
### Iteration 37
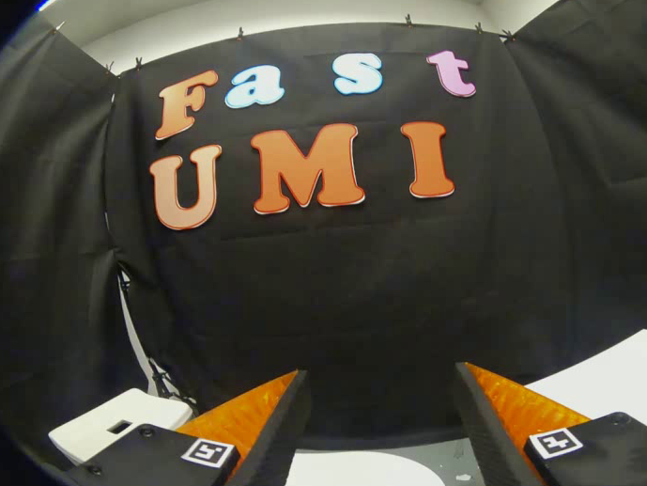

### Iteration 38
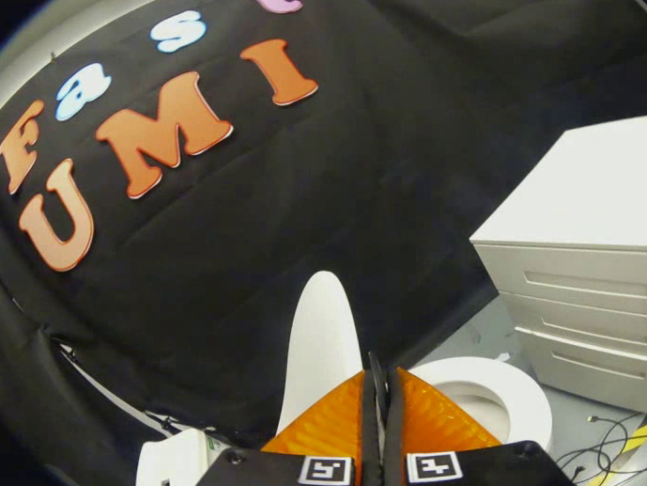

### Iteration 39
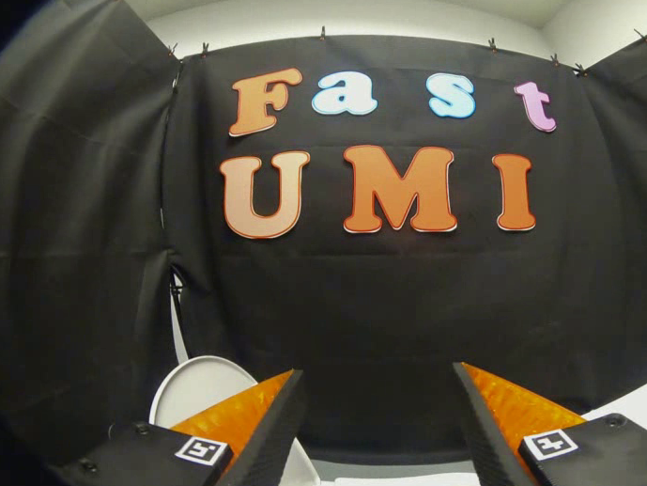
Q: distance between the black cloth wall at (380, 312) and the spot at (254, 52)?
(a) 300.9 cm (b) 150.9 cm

b

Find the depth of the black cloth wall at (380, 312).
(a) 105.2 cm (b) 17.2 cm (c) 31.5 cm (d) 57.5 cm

a

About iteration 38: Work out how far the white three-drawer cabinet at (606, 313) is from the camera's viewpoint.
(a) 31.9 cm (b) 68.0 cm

a

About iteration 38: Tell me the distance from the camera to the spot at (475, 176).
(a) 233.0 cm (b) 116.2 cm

b

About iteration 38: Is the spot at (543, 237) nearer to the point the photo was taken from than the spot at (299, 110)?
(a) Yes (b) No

a

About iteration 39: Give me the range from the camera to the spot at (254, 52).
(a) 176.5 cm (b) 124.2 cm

b

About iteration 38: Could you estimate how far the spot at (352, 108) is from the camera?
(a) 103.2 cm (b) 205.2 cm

a

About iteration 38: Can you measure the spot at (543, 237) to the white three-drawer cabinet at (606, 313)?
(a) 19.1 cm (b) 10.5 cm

a

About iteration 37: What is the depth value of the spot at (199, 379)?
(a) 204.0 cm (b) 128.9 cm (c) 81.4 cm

b

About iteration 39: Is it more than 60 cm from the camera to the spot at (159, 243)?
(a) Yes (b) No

a

